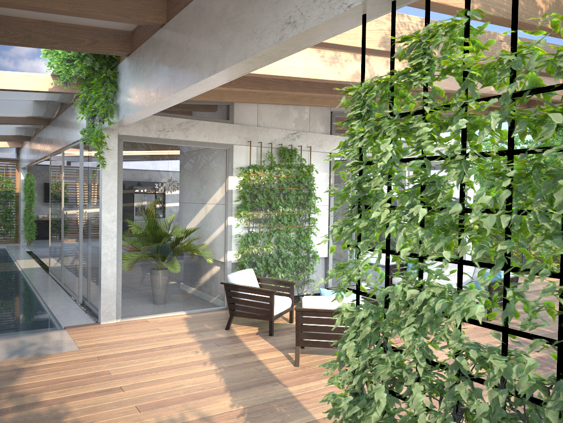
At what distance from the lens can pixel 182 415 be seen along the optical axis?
400 cm

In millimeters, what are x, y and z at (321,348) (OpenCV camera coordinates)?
(479, 1649, 5863)

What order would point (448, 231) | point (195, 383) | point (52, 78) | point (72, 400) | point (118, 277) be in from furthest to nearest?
point (52, 78) > point (118, 277) > point (195, 383) > point (72, 400) > point (448, 231)

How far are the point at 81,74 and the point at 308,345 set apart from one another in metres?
4.22

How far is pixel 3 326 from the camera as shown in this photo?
690 centimetres

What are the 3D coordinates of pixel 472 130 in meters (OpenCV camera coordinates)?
(0.74, -0.32, 1.90)

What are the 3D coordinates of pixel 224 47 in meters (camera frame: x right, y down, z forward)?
(-0.41, -1.18, 3.50)

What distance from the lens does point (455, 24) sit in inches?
77.4

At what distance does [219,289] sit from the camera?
7.82 meters

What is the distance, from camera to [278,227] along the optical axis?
27.5ft

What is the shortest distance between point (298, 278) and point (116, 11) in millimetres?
5422

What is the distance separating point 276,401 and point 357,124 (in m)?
2.91

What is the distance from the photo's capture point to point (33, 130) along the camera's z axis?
1372 cm

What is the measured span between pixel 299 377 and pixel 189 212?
3.47 metres

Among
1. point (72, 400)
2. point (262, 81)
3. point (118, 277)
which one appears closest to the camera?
point (72, 400)

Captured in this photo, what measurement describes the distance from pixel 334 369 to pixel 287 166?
5921mm

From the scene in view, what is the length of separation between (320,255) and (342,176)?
6.45 meters

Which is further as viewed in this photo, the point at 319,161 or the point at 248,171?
the point at 319,161

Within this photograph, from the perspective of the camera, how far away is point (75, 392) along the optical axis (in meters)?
4.42

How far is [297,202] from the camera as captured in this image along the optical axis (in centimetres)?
840

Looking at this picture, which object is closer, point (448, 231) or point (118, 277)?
point (448, 231)

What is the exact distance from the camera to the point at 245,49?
10.6ft

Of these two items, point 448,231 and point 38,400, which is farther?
point 38,400
